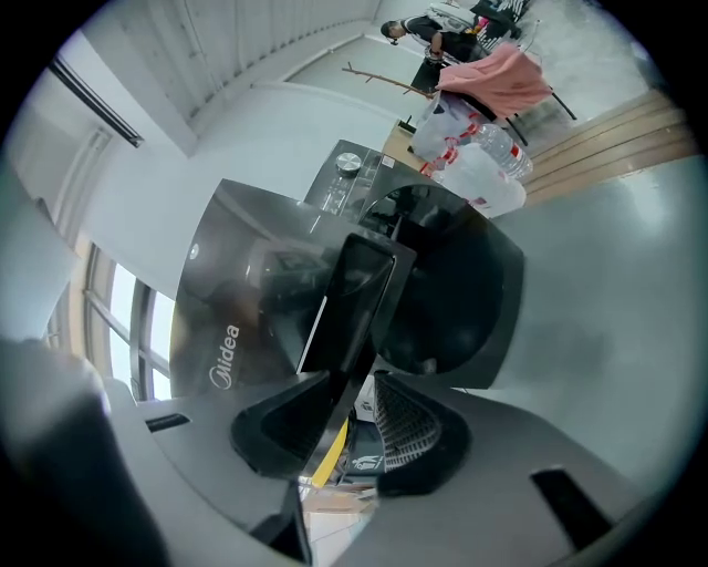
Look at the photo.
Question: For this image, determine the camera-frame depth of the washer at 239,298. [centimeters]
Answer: The distance from the camera to the washer at 239,298 is 9.9 cm.

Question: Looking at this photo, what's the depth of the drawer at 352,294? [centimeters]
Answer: The estimated depth of the drawer at 352,294 from the camera is 10.6 cm.

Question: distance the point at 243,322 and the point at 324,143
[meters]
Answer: The distance from the point at 243,322 to the point at 324,143 is 1.603 m.

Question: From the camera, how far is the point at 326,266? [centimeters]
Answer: Relative to the camera, the point at 326,266 sits at a depth of 10.5 cm.

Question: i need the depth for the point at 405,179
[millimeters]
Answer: Relative to the camera, the point at 405,179 sits at a depth of 359 mm.

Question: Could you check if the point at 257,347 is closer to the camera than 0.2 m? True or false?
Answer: true

